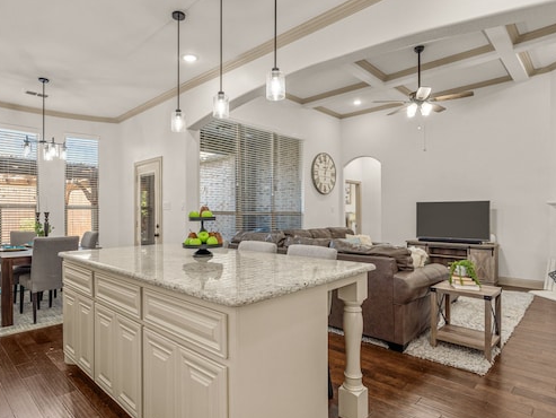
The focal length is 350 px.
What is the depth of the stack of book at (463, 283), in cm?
303.3
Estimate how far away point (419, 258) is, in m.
3.677
